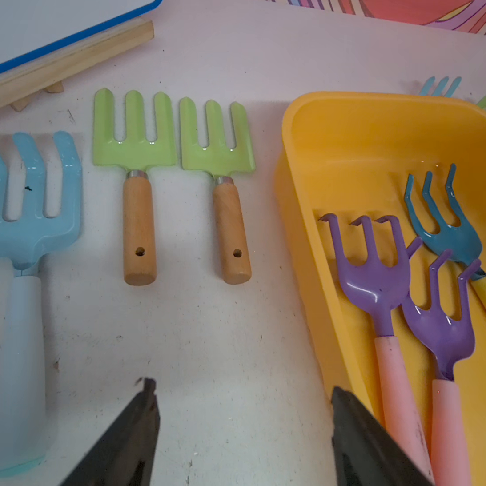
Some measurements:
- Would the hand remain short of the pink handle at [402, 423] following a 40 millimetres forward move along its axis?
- Yes.
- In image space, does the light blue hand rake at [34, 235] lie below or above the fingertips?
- Above.
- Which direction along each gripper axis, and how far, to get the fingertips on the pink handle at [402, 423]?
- Right: 111 millimetres, down: 109 millimetres and forward: 67 millimetres.
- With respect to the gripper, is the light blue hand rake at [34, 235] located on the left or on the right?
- Left.
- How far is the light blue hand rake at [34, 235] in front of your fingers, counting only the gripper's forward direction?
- 130 millimetres.
